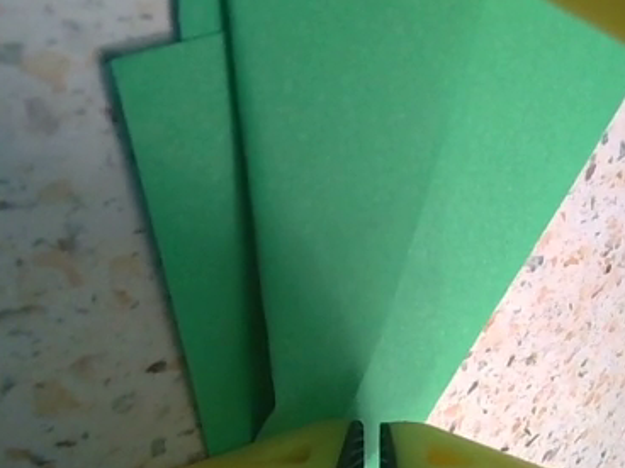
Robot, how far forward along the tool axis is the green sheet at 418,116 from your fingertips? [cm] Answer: 0.9 cm
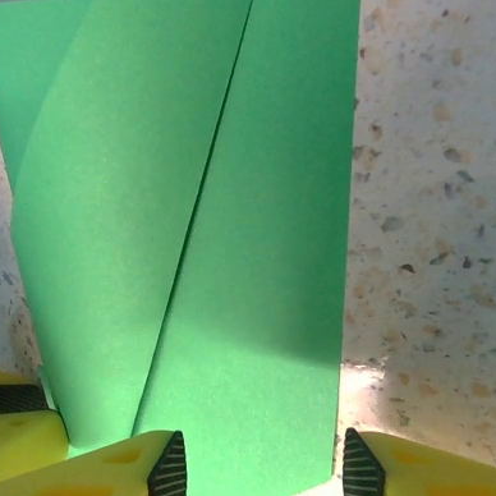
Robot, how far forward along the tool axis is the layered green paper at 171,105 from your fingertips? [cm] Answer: 3.6 cm
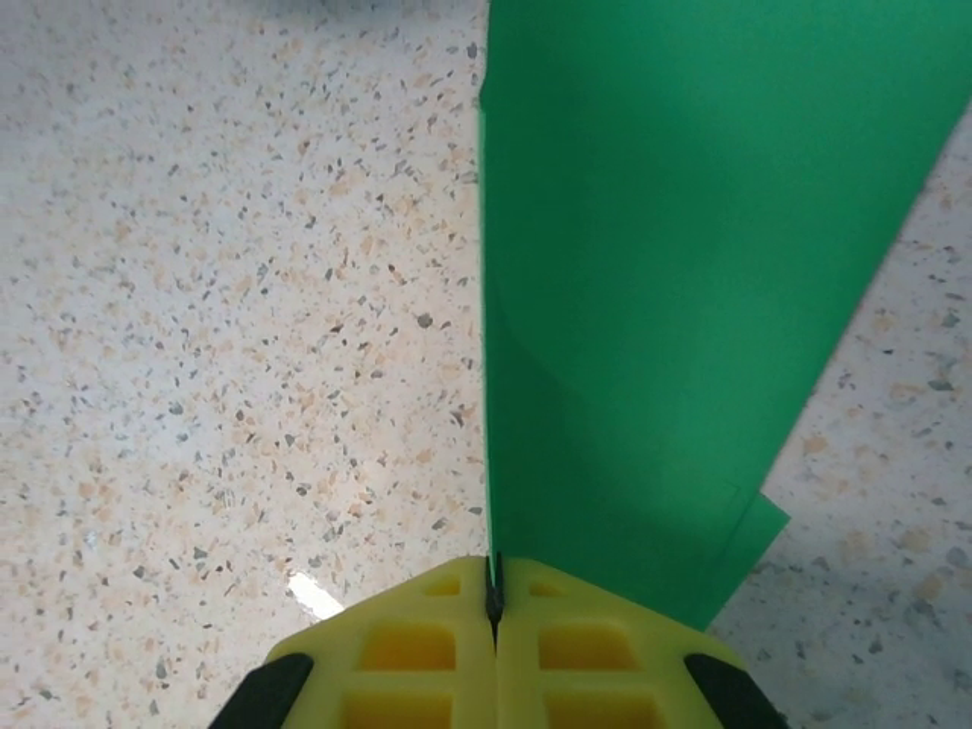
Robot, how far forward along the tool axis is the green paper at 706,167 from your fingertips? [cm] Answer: 5.8 cm
